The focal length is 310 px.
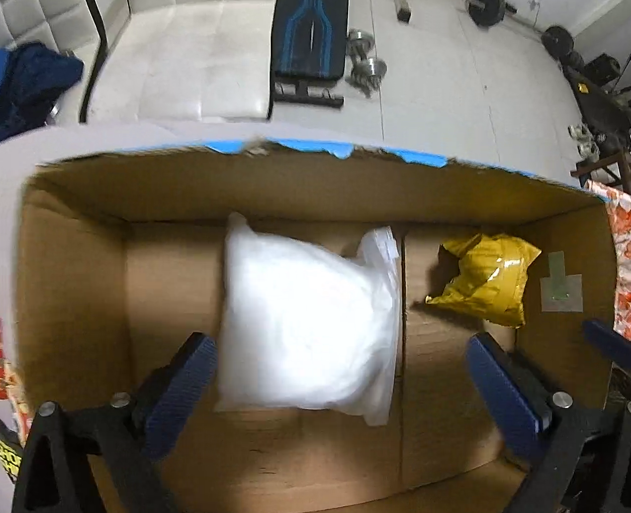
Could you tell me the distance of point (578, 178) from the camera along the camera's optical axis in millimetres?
1304

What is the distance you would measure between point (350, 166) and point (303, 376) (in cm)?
10.4

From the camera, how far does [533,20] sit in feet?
4.322

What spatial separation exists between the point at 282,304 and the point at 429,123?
1.217 meters

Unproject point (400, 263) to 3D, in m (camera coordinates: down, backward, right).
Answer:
(0.006, -0.222, 0.063)

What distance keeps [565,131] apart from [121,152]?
220.0 cm

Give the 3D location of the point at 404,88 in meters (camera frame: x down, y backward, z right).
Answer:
(-0.708, -1.109, 0.363)

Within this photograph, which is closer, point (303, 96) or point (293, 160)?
point (293, 160)

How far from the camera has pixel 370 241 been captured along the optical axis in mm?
191

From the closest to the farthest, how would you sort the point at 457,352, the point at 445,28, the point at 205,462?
1. the point at 205,462
2. the point at 457,352
3. the point at 445,28

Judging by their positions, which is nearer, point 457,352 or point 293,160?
point 293,160

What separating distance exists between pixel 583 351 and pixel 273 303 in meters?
0.234

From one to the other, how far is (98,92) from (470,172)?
2.435 ft

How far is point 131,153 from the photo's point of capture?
90 mm

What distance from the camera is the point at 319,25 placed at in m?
0.919

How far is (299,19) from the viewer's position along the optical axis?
0.904 m

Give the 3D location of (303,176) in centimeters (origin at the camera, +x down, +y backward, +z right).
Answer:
(-3.3, -12.4, -0.5)

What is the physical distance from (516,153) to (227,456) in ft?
5.227

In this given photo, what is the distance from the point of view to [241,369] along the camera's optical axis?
5.80 inches

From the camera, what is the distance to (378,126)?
1.064 m

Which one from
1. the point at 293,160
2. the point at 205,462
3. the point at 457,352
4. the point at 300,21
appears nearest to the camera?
the point at 293,160

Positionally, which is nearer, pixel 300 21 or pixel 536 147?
pixel 300 21

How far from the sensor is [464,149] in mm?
1128
